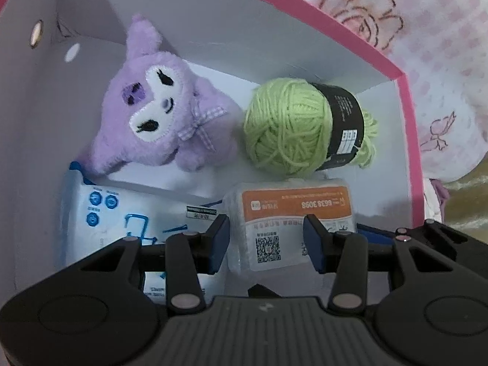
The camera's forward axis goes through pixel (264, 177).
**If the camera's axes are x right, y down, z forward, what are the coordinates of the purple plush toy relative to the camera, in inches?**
(-2.5, -1.2, 6.3)

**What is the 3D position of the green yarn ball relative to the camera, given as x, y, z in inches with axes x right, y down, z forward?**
(0.6, -0.8, 7.3)

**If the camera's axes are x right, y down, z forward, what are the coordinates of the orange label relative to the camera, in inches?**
(1.7, 1.2, 7.0)

